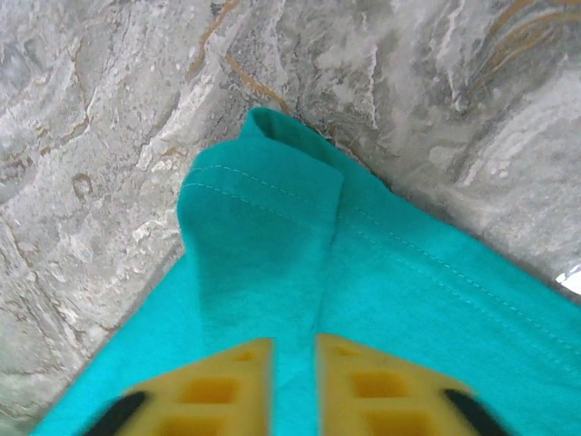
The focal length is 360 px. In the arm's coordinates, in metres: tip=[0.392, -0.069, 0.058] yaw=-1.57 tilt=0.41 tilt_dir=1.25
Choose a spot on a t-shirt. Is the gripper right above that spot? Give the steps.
T-shirt: pixel (300, 262)
Spot straight below the gripper: (330, 293)
Gap right in the image ~ -0.006 m
Gap up in the image ~ 0.016 m
Image right, in the arm's axes = (cos(yaw), sin(yaw)) = (cos(-1.57), sin(-1.57)) = (0.001, -1.000)
Image up, in the arm's axes = (-sin(yaw), cos(yaw)) = (1.000, 0.001)
Move = gap right * image right + gap up * image up = -0.006 * (0.001, -1.000) + 0.016 * (1.000, 0.001) = (0.016, 0.006) m
Goal = tip + move = (0.392, -0.069) + (0.016, 0.006) = (0.408, -0.063) m
Length of the move = sqrt(0.016**2 + 0.006**2) = 0.017 m
Lined up (within 0.02 m)? 0.017 < 0.02, so yes
